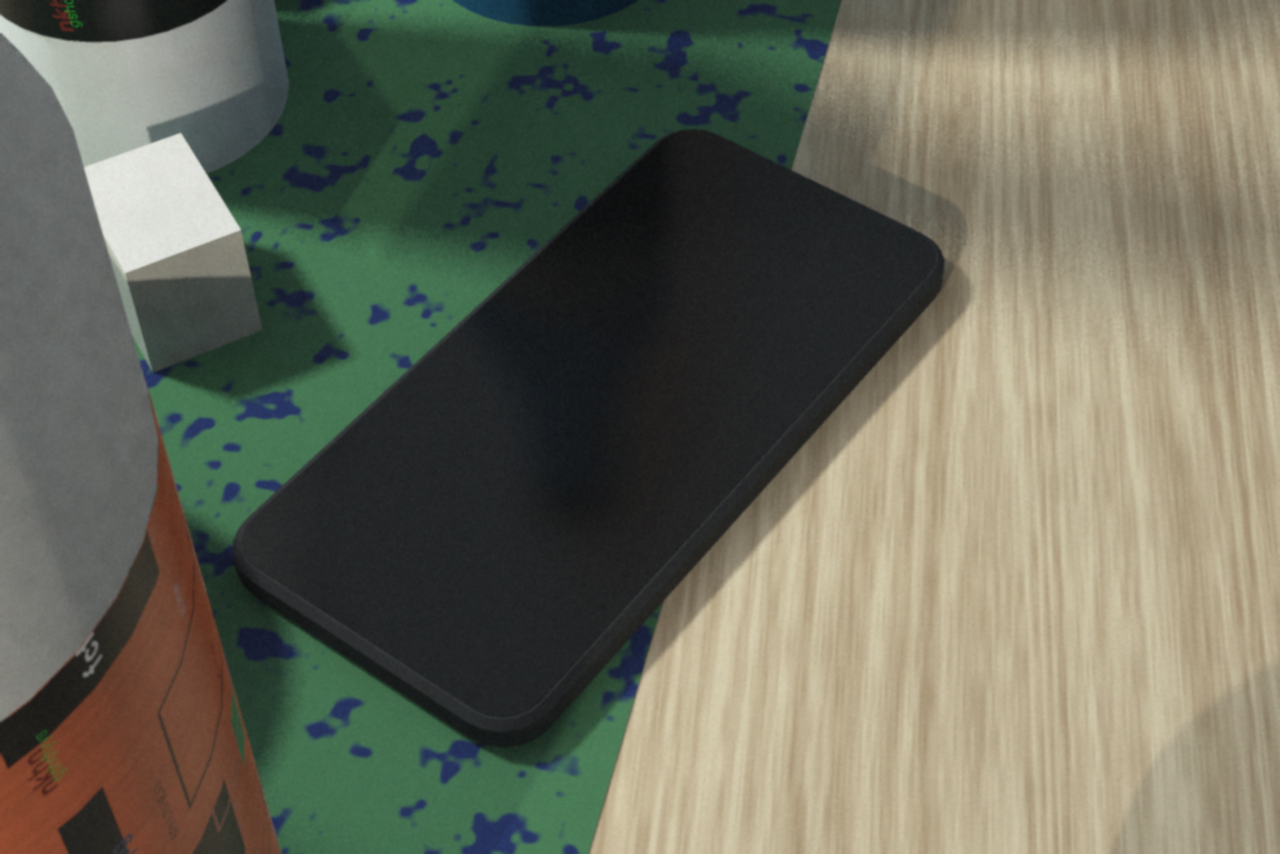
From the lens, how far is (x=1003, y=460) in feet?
1.328

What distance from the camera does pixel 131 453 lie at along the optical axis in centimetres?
20.0

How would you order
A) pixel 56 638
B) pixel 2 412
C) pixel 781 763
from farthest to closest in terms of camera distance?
pixel 781 763, pixel 56 638, pixel 2 412

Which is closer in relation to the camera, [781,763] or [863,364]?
[781,763]

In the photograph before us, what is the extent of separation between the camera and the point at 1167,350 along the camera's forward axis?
0.423 metres

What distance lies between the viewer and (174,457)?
1.335 ft

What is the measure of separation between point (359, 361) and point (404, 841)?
0.361ft

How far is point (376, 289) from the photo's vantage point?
0.436 metres

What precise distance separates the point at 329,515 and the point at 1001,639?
0.125 m

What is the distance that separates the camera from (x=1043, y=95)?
47.3cm

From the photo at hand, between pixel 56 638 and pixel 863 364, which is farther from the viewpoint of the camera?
pixel 863 364

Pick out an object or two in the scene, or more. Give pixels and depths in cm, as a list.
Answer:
- phone (587, 433): 39.9 cm

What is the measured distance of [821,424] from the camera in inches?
16.07

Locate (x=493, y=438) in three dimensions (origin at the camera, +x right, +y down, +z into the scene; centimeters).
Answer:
(-2.8, 0.2, 39.8)

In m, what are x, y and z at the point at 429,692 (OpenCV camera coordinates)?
(-0.036, 0.046, 0.363)

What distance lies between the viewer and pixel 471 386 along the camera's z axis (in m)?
0.407

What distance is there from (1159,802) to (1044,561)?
0.053m
